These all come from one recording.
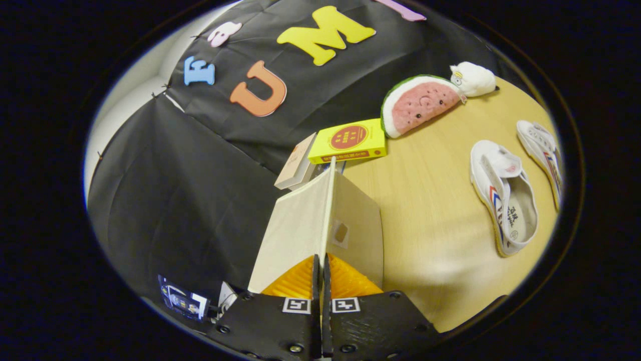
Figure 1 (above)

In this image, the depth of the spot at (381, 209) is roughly 36 centimetres.
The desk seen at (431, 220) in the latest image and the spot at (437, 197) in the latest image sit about 6 centimetres from each other.
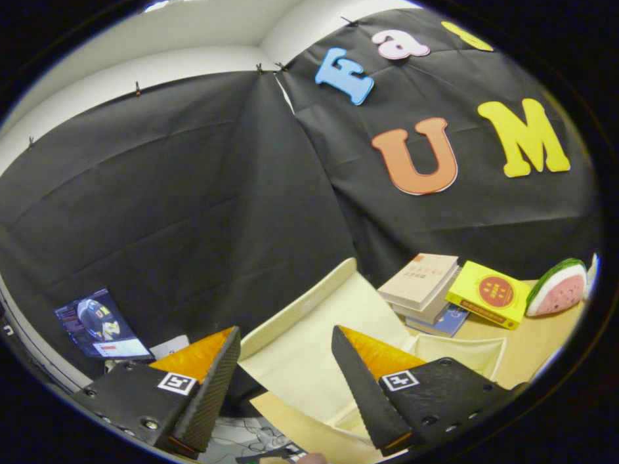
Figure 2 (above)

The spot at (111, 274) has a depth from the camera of 52 centimetres.
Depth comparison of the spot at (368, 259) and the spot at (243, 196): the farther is the spot at (368, 259).
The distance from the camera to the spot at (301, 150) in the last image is 94 centimetres.
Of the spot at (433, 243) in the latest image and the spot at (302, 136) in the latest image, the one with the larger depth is the spot at (302, 136) in the latest image.
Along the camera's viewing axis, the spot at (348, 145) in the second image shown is 88 centimetres out.
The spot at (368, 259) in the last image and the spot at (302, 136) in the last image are 78 centimetres apart.
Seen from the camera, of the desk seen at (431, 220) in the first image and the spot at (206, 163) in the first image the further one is the spot at (206, 163) in the first image.
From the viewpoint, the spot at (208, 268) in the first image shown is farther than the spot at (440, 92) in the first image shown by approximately 35 centimetres.
